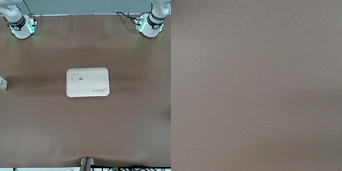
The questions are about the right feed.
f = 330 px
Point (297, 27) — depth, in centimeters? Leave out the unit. 59.2
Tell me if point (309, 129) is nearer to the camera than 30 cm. Nope.
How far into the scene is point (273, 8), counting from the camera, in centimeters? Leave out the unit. 58.7
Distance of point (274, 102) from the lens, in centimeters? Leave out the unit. 60.1
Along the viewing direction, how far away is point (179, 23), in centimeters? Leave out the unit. 58.1
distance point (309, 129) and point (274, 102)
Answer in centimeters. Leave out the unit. 8.3
